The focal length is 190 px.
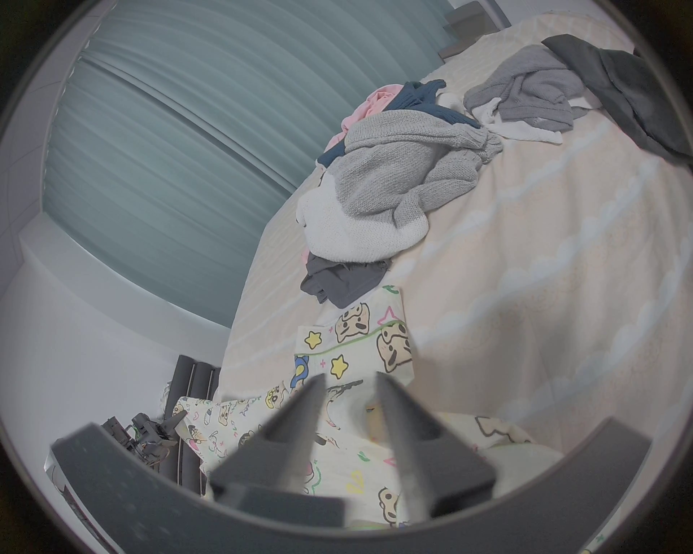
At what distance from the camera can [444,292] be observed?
0.144 metres

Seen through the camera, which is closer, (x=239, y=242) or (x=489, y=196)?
(x=489, y=196)

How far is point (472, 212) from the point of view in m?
0.155

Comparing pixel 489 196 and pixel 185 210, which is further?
pixel 185 210

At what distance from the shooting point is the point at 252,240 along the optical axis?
129.6 centimetres

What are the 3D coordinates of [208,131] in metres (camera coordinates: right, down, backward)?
(-0.779, -0.827, -0.730)

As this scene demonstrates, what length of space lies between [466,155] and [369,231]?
14.6 centimetres

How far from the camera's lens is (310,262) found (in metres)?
0.236

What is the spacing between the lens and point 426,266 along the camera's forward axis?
168 mm

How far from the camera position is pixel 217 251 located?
1.283m

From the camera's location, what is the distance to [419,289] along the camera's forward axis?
0.163m

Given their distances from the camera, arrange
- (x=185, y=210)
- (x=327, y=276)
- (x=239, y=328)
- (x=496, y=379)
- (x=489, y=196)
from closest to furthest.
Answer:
(x=496, y=379) → (x=489, y=196) → (x=327, y=276) → (x=239, y=328) → (x=185, y=210)

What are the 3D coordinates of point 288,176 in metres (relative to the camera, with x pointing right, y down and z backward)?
(-0.349, -0.614, -1.029)

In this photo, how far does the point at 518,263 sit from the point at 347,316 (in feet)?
0.529

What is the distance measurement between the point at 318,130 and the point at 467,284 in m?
1.158

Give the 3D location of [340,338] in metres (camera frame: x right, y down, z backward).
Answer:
(-0.006, 0.063, -0.186)

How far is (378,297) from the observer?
174mm

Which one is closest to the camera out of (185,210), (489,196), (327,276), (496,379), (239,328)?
(496,379)

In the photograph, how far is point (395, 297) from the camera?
168 millimetres

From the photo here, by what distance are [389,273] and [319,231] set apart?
95 mm

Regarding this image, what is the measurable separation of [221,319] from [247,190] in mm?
1421

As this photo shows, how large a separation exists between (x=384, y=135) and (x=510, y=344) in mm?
229
